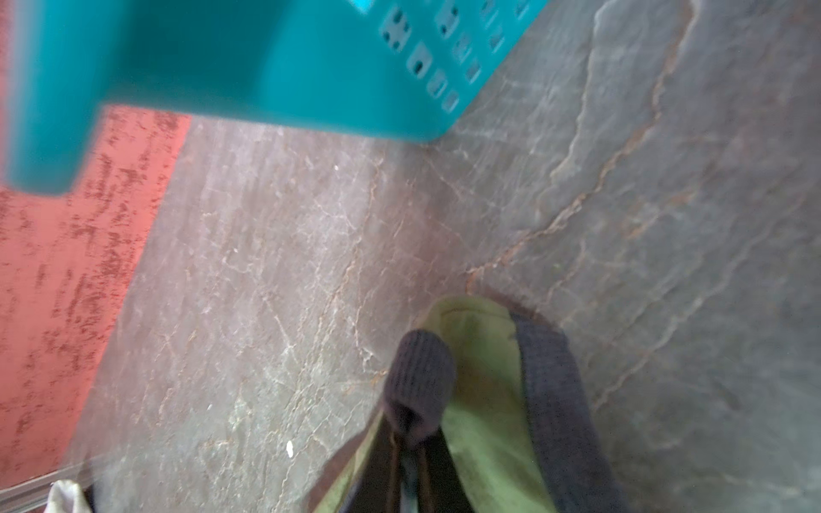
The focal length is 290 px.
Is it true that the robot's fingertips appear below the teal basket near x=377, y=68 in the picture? yes
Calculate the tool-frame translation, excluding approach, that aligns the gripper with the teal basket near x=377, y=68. left by 0.5 centimetres, up by 9.2 centimetres
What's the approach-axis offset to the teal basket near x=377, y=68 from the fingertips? about 1.4 centimetres
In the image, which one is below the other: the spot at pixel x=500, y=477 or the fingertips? the spot at pixel x=500, y=477
